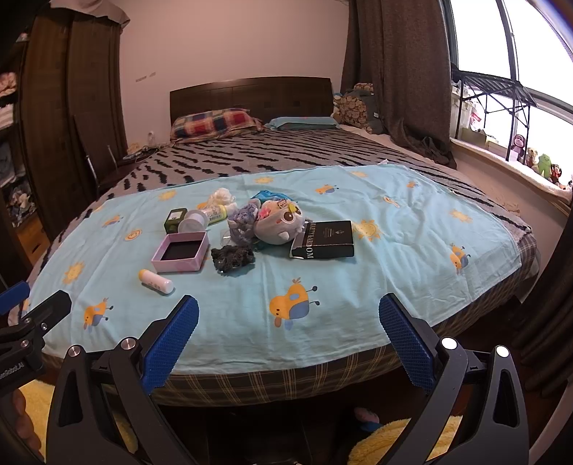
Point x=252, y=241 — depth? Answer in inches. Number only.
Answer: 14
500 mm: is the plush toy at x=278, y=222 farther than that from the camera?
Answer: No.
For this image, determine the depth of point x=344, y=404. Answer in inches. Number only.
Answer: 18
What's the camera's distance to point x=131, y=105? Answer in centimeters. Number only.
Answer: 149
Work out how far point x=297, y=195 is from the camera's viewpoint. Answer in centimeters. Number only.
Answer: 49
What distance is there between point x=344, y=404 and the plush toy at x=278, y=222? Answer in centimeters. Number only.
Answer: 53
